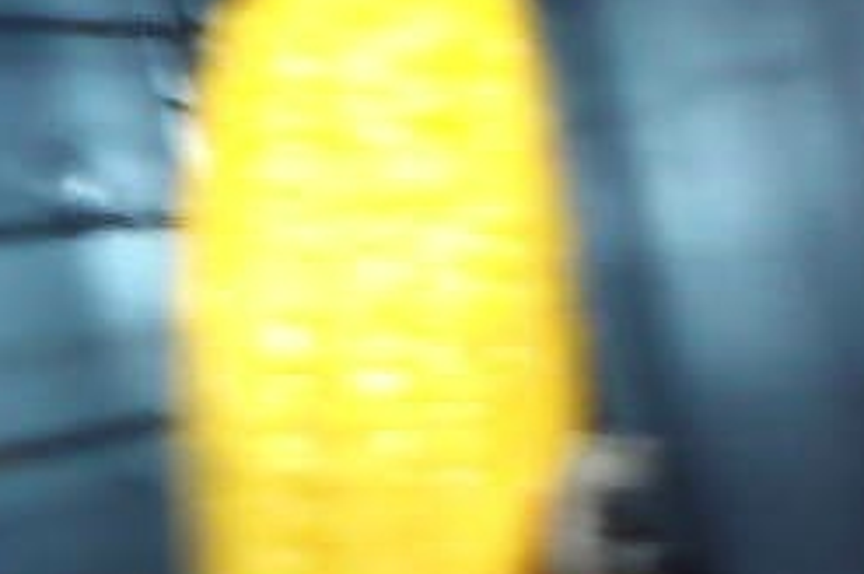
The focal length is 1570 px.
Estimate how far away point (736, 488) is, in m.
0.298
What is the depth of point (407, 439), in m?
0.132
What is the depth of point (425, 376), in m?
0.134
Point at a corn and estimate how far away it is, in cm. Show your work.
Position in the image: (379, 376)
Edge pixels: (187, 477), (554, 477)
Apparent size = 554 − 187 = 367 px
True size ≈ 3.2 cm
Distance = focal length × true size / apparent size = 1570 × 3.2 / 367 = 13.7 cm
